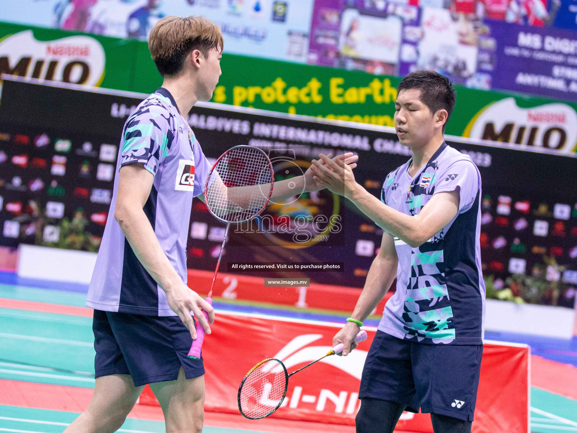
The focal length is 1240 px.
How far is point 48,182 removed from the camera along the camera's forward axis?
724 inches

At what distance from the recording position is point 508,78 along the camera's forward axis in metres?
22.7

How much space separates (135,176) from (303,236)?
4.33 feet

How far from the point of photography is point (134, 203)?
351 cm

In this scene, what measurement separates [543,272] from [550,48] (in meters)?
5.20

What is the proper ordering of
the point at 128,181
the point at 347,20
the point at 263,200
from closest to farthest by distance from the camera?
the point at 128,181, the point at 263,200, the point at 347,20

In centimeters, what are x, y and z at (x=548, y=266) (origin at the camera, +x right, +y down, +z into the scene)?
(407, 78, 1942)

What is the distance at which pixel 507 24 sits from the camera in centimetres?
2249

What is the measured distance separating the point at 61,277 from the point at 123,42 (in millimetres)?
4332

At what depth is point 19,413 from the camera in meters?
7.46

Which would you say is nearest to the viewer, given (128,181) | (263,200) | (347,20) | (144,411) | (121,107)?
(128,181)

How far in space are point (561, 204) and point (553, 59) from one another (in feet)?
15.1

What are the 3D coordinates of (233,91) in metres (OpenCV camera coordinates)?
(-0.94, -2.11, 20.98)

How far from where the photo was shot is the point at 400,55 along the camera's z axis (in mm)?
22098

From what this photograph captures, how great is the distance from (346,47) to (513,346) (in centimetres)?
1407

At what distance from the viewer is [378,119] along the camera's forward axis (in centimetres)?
2135

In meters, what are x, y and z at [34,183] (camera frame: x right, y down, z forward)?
(-3.75, -0.48, 18.35)

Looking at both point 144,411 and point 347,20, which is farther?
point 347,20

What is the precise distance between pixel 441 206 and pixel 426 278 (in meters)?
0.40

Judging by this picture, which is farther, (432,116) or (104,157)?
(104,157)

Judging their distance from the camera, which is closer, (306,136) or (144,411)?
(144,411)

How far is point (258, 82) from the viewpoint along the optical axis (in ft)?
69.2

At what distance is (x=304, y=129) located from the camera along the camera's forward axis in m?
18.3
